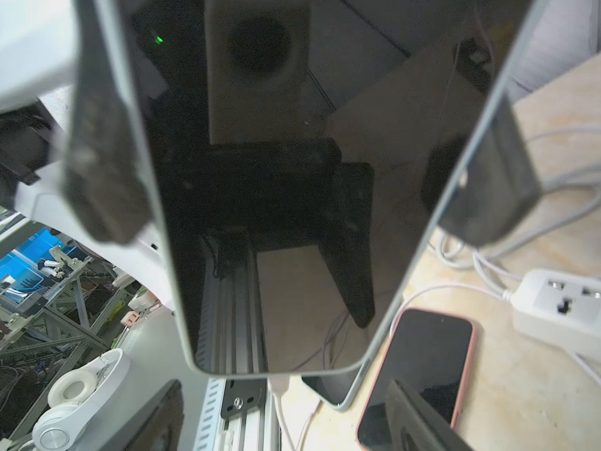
> What's the camera depth reading for the white power strip at pixel [574, 308] (millimeters)? Digits only.
203
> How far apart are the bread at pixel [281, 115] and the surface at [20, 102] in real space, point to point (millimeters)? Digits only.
Not in the image.
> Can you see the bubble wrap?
No.
